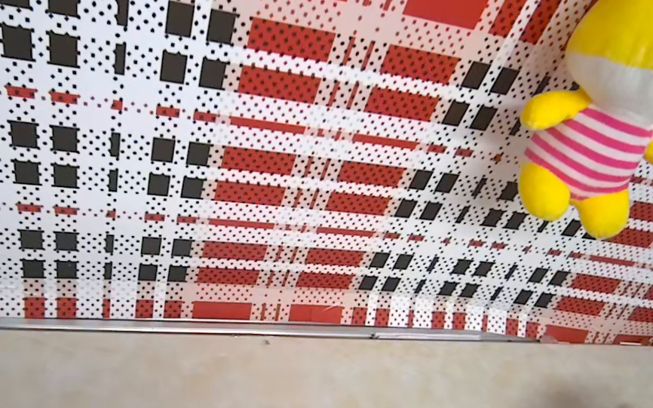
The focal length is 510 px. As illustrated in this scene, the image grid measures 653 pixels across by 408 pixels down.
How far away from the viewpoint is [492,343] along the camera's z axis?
0.66 meters

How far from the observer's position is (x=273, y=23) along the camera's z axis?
403 mm

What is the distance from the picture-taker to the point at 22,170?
0.39 meters

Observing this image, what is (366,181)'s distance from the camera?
52.1 cm

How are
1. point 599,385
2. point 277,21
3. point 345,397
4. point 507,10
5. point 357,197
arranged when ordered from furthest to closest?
point 599,385
point 357,197
point 345,397
point 507,10
point 277,21

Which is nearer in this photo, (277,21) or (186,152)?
(277,21)

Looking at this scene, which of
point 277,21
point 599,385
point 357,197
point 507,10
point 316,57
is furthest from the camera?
point 599,385

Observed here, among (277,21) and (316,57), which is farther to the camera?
(316,57)

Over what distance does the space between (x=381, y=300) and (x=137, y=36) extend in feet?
1.32

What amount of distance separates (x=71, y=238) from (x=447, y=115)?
365 mm

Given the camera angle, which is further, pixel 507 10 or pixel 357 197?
pixel 357 197

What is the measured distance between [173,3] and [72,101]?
0.339 feet

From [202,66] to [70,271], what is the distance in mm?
229

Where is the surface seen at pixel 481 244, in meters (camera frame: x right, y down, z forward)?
(0.174, 0.049, 0.626)

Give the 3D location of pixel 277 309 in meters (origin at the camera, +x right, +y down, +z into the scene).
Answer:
(-0.059, 0.118, 0.588)

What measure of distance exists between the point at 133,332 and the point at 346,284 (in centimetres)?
25.0

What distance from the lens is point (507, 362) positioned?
0.63 metres

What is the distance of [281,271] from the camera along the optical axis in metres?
0.56

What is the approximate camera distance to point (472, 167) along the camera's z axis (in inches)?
21.85

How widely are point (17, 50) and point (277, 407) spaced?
1.141 feet

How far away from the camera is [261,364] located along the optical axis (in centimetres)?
49.5

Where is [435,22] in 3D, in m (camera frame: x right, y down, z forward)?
(0.081, -0.130, 0.450)

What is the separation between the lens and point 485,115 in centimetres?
52.1
